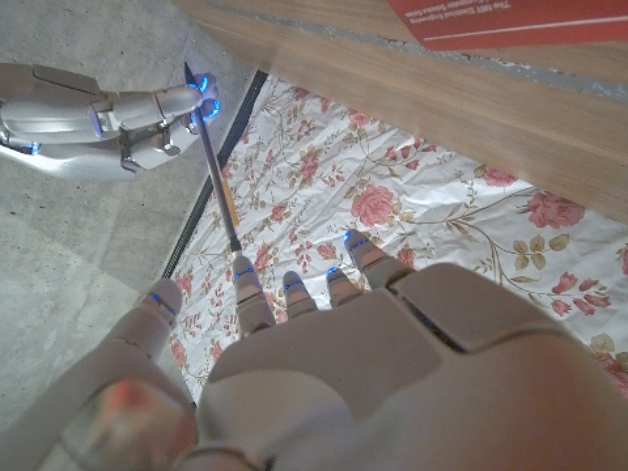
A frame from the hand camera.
**Estimate the camera's range to the surface at (60, 343). (Unit: millimeters) Just the number.**
921

**distance from camera to the surface at (268, 52) (millimeters)? Just the number.**
613

**the surface at (624, 347) or the surface at (221, 100) nearer to camera**
surface at (624, 347)

**Order the surface at (11, 228) and the surface at (24, 346) by distance to the camera: which is closest?**
surface at (11, 228)

**Report the depth value at the surface at (194, 251). (Unit: millimeters) Just the number.**
939

